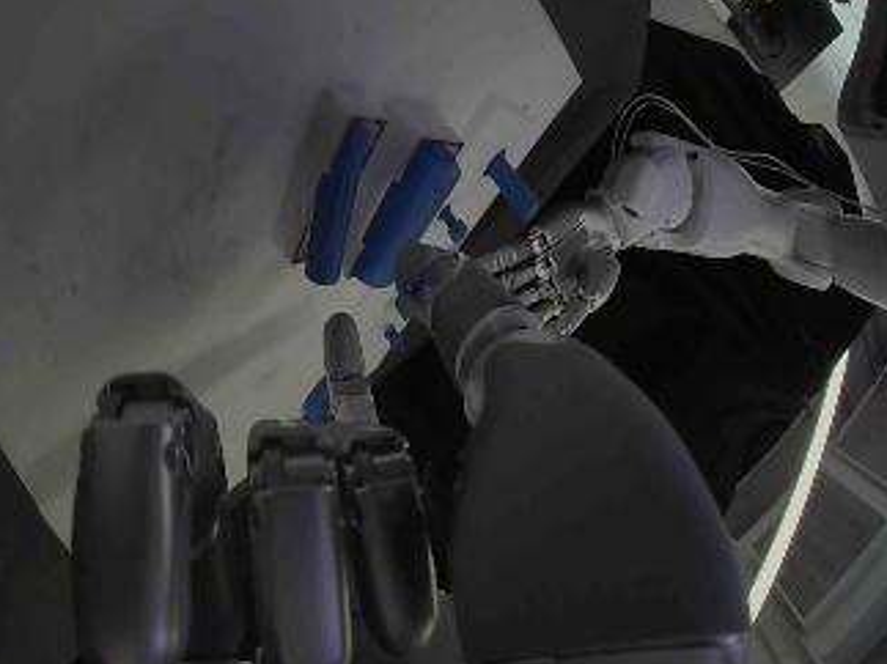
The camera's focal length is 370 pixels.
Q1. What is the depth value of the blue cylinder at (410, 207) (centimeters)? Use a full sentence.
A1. The range from the camera to the blue cylinder at (410, 207) is 14.7 cm.

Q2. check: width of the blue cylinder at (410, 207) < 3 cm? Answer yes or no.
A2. yes

